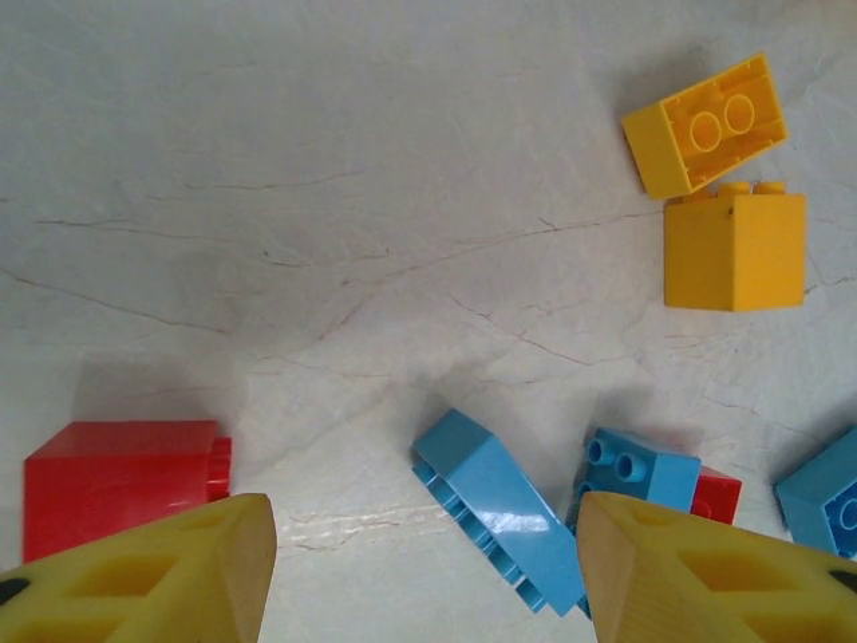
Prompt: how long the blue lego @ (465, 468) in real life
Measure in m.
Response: Measured end to end, the blue lego @ (465, 468) is approximately 0.069 meters.

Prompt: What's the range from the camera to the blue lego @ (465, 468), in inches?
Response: The blue lego @ (465, 468) is at a depth of 5.8 inches.

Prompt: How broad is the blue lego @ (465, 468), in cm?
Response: To fit around the blue lego @ (465, 468), the fingers should spread 2.4 centimeters.

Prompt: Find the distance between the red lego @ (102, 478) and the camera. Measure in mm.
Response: The distance from the camera to the red lego @ (102, 478) is 119 millimeters.

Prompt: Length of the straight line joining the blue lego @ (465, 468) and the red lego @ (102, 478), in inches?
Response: The segment joining the blue lego @ (465, 468) and the red lego @ (102, 478) has a length of 3.5 inches.

